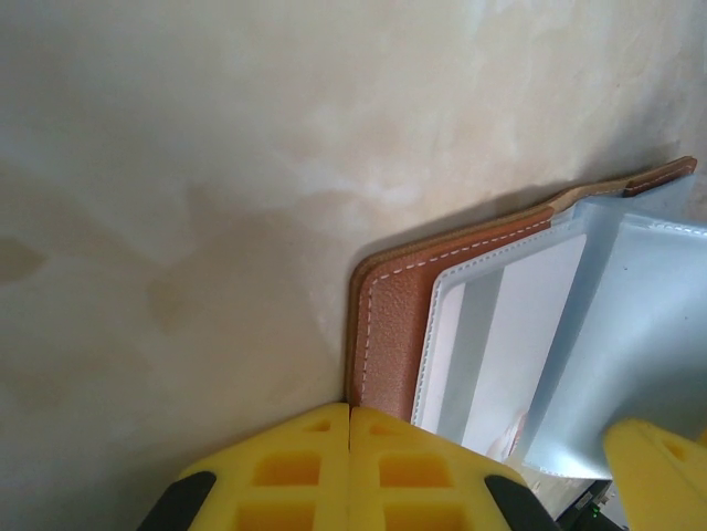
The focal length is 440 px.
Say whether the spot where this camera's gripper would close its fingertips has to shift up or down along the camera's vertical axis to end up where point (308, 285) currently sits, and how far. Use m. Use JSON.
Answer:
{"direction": "up", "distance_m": 0.032}

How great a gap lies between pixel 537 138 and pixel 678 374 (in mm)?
92

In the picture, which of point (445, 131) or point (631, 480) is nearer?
point (445, 131)

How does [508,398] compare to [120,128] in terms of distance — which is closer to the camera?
[120,128]

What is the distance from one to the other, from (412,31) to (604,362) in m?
0.117

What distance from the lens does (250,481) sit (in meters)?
0.063

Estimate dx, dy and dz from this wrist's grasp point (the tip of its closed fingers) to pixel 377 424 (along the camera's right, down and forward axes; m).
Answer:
(0.005, -0.005, -0.013)

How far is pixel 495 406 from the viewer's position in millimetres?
126

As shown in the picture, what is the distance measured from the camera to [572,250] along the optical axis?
0.377 ft

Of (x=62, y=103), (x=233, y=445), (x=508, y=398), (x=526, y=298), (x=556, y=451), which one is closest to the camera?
(x=62, y=103)

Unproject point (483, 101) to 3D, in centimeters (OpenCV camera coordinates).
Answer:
(2.5, -3.1, 7.9)

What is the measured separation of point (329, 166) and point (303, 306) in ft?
0.077

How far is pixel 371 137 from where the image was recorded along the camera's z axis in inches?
2.61

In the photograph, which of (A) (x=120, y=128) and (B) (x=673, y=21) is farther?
(B) (x=673, y=21)

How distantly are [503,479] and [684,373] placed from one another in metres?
0.106

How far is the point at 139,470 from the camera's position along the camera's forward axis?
0.213 feet

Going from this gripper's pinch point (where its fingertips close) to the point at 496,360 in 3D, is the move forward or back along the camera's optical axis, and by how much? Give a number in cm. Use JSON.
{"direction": "forward", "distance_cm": 1.9}

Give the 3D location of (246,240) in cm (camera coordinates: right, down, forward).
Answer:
(-1.4, -0.4, 6.0)

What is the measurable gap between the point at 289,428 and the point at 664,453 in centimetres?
11.1

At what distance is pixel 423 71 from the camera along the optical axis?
67 millimetres

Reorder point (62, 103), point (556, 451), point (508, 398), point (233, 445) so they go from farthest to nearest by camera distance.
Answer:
point (556, 451) → point (508, 398) → point (233, 445) → point (62, 103)

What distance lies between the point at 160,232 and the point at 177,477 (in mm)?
43

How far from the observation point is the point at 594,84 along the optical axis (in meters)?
0.103

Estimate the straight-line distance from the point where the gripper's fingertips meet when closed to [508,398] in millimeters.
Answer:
60

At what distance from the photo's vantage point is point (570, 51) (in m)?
0.091

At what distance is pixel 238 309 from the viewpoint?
64mm

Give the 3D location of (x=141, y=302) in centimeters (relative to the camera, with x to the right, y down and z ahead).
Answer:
(-2.5, 0.4, 5.4)
